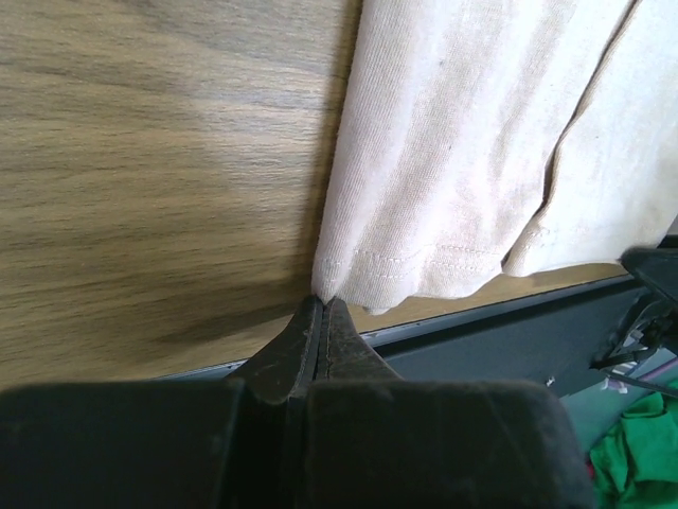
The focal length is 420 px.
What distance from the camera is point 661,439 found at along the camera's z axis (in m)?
0.536

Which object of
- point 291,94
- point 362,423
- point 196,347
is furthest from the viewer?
point 196,347

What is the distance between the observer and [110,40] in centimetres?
8.1

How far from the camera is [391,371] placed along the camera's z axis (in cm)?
8.3

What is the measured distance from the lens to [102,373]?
0.124 meters

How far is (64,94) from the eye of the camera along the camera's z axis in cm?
8.2

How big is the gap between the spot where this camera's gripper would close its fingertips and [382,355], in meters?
0.057

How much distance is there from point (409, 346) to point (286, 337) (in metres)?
0.111

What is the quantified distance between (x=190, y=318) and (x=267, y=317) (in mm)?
27

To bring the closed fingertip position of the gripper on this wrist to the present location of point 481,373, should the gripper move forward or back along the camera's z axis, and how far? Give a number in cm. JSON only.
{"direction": "forward", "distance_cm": 11.2}

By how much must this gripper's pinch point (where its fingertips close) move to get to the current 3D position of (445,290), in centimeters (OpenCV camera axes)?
(4.8, -0.4, 1.7)

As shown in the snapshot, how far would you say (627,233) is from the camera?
23.0 centimetres

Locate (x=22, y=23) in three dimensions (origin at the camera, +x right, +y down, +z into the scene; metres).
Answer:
(-0.057, -0.042, 0.074)

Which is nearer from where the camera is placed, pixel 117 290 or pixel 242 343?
pixel 117 290

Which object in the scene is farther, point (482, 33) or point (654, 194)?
point (654, 194)

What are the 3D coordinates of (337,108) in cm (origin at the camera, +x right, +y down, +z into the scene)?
(-0.1, -4.2, 11.3)

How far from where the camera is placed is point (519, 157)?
0.152 m

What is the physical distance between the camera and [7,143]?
8.2 cm

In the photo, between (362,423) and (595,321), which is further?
(595,321)

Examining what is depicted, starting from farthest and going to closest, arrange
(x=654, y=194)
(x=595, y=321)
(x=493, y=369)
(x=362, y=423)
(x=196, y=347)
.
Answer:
(x=595, y=321)
(x=493, y=369)
(x=654, y=194)
(x=196, y=347)
(x=362, y=423)

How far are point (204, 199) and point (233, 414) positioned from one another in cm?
8.2

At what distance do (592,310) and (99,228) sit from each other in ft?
1.024

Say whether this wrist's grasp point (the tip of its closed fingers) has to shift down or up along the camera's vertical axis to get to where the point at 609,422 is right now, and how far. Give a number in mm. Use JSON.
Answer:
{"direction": "down", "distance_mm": 201}

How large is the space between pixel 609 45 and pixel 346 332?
5.54 inches

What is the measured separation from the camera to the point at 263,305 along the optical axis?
141 millimetres

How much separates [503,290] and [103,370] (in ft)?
0.603

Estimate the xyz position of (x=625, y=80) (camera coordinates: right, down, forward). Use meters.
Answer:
(0.110, -0.070, 0.159)
